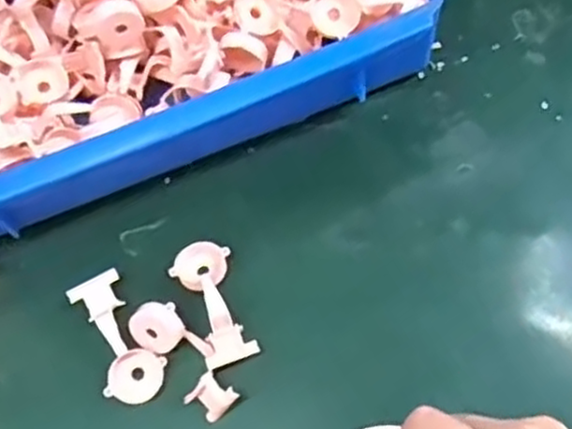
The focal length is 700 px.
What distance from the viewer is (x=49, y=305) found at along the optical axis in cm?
42.1

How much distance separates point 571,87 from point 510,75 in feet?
0.13

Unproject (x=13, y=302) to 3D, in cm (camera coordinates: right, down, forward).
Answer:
(-15.9, 5.1, 42.4)

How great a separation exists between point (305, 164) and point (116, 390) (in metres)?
0.17

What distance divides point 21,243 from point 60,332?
6.3 centimetres

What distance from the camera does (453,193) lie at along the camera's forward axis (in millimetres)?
434

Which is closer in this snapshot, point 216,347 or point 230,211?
point 216,347

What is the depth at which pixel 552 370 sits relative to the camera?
39.3 cm

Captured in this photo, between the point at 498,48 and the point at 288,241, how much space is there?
19.8 cm

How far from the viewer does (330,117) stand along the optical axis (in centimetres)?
45.7

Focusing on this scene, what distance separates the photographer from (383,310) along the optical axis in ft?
1.32

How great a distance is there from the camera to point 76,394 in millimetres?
394

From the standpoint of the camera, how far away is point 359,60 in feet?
1.36

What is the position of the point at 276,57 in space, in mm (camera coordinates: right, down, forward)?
(-5, -93, 414)

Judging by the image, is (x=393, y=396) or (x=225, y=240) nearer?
(x=393, y=396)

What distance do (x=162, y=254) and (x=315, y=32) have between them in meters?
0.16

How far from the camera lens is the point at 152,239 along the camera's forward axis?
0.43 meters

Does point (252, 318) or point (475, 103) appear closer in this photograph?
point (252, 318)

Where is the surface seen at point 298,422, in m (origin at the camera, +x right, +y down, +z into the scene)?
(0.007, 0.115, 0.390)

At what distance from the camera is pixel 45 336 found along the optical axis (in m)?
0.41

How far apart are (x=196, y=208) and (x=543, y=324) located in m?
0.22
